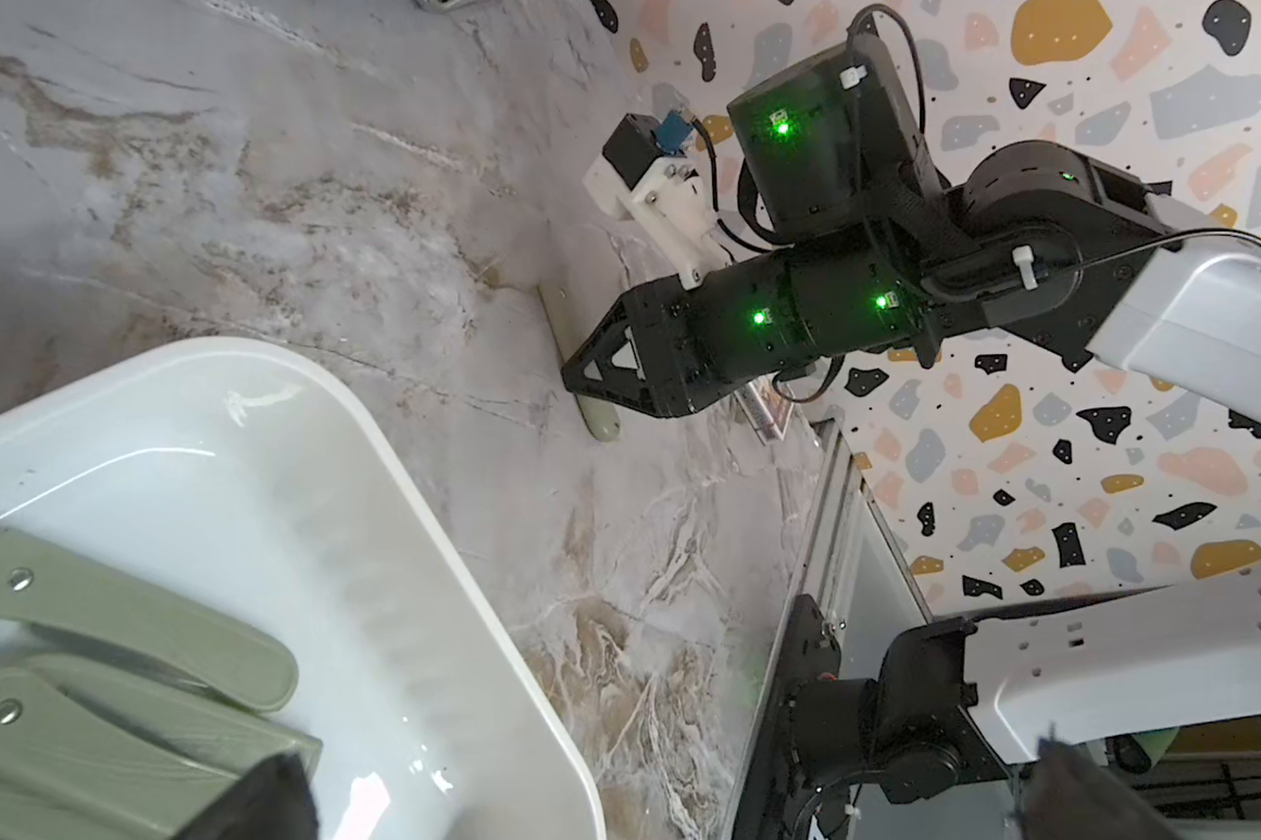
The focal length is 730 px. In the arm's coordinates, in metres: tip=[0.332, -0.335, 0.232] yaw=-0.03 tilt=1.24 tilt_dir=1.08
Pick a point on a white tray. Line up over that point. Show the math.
White tray: at (207, 468)
Spot straight below the gripper: (94, 816)
Error right in the picture ≈ 0.003 m
Error up in the picture ≈ 0.101 m
Picture right, in the arm's axes = (cos(yaw), sin(yaw)) = (cos(-0.03), sin(-0.03)) = (1.000, -0.030)
Picture up, in the arm's axes = (-sin(yaw), cos(yaw)) = (0.030, 1.000)
Move = error right × picture right + error up × picture up = 0.003 × (1.000, -0.030) + 0.101 × (0.030, 1.000) = (0.006, 0.101) m
New position = tip + move = (0.332, -0.335) + (0.006, 0.101) = (0.338, -0.234) m
Distance to move = √(0.006² + 0.101²) = 0.101 m
Lined up to begin with (within 0.02 m)? 0.101 ≥ 0.02, so no
